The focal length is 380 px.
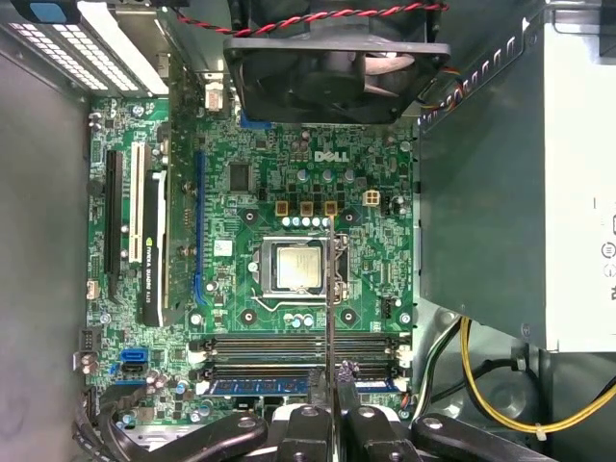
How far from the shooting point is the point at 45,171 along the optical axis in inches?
9.41

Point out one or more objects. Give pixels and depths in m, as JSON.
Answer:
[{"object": "fan", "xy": [337, 67], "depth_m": 0.177}, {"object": "processor socket", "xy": [294, 269], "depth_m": 0.283}]

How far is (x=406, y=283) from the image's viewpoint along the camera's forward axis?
293 mm

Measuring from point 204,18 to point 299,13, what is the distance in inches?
1.76

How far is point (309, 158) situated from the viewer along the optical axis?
0.957 feet

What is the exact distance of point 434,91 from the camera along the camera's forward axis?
25.3 centimetres

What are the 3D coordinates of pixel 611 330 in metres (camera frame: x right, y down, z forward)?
(0.123, 0.038, 0.152)

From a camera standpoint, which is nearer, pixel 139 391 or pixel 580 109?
pixel 580 109

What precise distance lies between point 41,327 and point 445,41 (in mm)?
293

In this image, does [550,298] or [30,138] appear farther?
[30,138]

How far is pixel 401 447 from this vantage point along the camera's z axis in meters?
0.087

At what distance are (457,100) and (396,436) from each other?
20.7 cm

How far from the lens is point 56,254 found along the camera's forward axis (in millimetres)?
250

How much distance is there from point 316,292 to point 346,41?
0.180 m

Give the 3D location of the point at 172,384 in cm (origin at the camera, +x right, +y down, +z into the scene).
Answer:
(-9.9, 11.0, 28.0)

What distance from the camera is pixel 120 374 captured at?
27.6 cm

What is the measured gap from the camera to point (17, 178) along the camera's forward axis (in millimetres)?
216

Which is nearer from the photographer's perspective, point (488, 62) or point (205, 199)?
point (488, 62)
